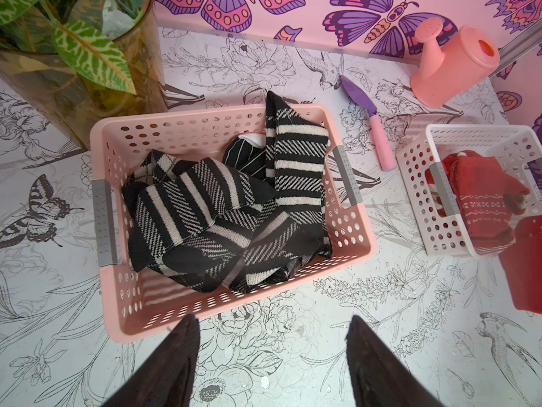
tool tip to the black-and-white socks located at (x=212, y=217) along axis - 16.4 centimeters
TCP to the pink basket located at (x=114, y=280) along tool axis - 9.0 centimeters
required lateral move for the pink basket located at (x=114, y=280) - left
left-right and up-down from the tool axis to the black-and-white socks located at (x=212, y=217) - left by 7.1 centimeters / down by 5.1 centimeters
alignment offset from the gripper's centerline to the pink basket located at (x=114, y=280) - left by 14.3 centimeters / down by 6.7 centimeters
